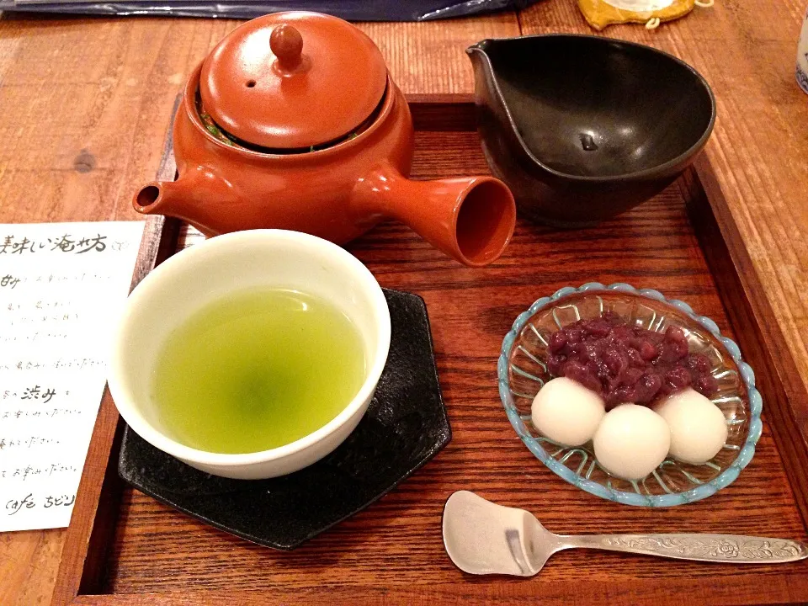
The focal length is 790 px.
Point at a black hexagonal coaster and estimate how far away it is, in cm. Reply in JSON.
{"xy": [332, 476], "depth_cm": 28.6}
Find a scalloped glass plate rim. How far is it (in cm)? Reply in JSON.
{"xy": [603, 489], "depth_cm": 28.8}
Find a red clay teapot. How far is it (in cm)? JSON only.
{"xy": [315, 146], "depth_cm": 31.2}
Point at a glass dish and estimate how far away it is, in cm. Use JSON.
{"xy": [654, 318], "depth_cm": 34.2}
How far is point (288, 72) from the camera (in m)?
0.311
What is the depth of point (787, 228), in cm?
39.1
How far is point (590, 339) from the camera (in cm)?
31.6
